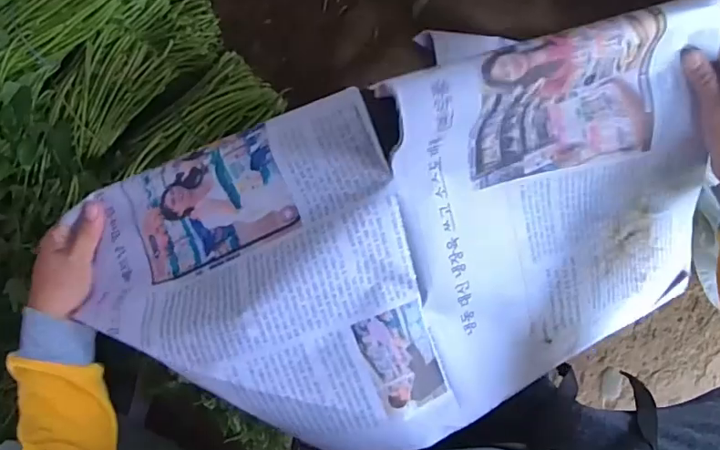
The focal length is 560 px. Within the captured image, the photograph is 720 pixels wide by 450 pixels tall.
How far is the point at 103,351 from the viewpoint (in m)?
0.793

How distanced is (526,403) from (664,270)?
0.180m

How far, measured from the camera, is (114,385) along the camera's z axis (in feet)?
2.631

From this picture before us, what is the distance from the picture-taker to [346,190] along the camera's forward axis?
1.279ft

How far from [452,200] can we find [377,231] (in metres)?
0.059

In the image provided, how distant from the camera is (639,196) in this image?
432 mm

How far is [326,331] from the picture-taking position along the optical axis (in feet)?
1.250

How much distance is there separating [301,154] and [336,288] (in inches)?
3.86

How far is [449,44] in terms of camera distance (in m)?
0.756

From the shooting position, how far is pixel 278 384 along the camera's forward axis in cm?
37.0

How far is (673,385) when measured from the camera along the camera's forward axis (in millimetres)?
739

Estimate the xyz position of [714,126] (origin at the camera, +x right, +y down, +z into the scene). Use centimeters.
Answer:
(26.8, -6.3, 35.8)

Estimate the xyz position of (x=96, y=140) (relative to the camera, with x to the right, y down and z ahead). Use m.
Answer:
(-0.348, -0.100, 0.676)

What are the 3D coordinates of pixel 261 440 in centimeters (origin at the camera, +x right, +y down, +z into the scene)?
(-13.4, 30.0, 72.4)

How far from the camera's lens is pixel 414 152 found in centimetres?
36.8
